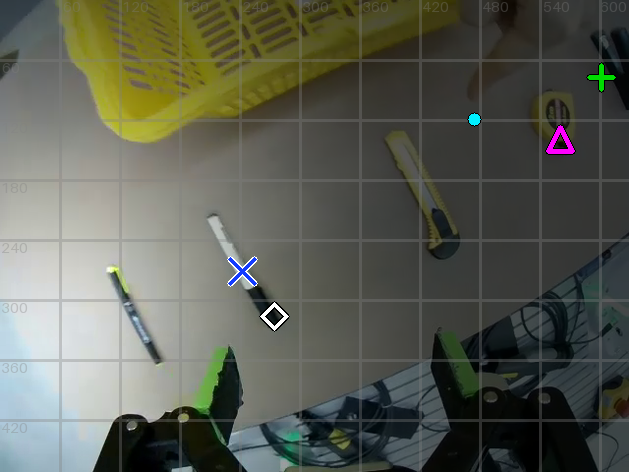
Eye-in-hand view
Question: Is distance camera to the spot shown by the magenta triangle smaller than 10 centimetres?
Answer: Nope

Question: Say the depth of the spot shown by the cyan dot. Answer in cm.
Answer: Looks like 34.8 centimetres.

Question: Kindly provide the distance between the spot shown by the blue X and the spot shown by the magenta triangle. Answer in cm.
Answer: It's about 39.1 centimetres.

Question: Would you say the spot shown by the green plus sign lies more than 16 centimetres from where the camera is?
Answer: Yep

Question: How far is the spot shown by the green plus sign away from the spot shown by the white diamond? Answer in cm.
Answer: Roughly 53.2 centimetres.

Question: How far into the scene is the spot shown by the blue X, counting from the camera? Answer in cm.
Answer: That's 37.0 centimetres.

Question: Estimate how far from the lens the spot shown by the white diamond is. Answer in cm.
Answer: It's 37.7 centimetres away.

